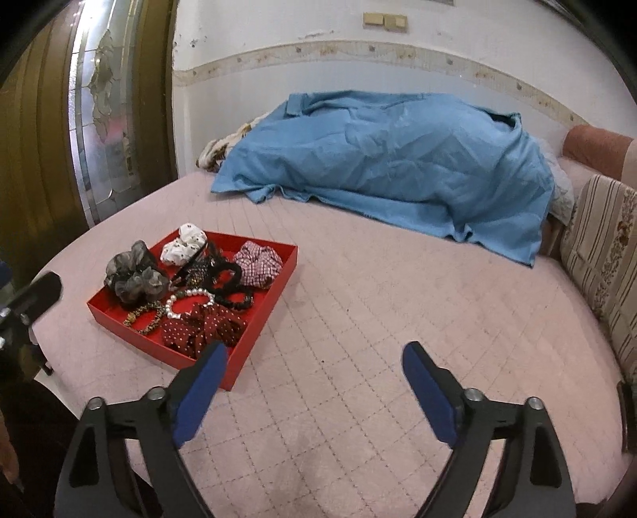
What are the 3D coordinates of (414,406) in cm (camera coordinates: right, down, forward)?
(9.9, 13.0, 20.4)

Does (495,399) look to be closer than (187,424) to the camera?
No

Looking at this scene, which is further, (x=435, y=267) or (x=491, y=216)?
(x=491, y=216)

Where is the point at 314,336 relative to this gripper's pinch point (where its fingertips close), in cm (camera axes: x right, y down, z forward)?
(-0.1, 3.5, 15.0)

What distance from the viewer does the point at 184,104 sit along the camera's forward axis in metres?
0.94

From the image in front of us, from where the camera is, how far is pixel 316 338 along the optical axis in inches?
10.84

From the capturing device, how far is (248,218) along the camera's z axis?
0.53 meters

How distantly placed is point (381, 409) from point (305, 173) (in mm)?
585

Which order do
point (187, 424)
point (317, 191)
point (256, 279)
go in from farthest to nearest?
1. point (317, 191)
2. point (256, 279)
3. point (187, 424)

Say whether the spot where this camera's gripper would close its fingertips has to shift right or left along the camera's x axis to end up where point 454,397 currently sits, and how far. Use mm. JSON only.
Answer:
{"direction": "right", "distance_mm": 46}

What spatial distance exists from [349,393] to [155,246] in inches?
14.48

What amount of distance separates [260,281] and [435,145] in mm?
522

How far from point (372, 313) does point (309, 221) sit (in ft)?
0.94

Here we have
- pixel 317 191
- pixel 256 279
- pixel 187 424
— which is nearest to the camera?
pixel 187 424

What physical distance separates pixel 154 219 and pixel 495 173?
88.0 centimetres

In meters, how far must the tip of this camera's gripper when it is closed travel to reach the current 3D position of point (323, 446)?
0.12

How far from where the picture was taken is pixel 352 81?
71.0cm

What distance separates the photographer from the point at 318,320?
29.9cm

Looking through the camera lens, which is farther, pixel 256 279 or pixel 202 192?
pixel 202 192

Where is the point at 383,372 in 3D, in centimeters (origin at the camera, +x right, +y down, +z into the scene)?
(7.3, 10.4, 24.0)

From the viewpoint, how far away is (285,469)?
0.497 ft

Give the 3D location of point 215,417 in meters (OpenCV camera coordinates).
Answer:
(-0.090, 0.130, 0.182)

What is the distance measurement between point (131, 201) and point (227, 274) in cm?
101.6

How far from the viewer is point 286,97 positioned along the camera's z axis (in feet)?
2.69

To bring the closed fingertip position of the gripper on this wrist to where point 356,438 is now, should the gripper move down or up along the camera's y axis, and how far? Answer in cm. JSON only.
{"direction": "down", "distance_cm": 10.6}

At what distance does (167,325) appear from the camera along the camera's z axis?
0.23 m

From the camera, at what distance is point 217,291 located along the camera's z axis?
0.29 metres
